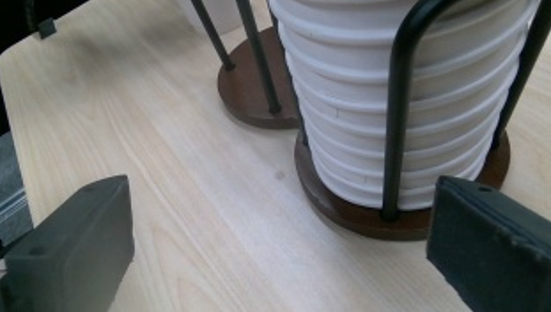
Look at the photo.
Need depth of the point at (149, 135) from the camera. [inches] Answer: ~11.1 in
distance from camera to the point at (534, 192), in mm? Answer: ~191 mm
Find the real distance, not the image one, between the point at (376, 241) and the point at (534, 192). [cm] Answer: ~7.7 cm
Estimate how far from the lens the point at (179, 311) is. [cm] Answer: ~18.9 cm
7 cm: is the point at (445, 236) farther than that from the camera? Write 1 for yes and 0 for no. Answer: 1
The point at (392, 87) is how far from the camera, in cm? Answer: ~11.7 cm
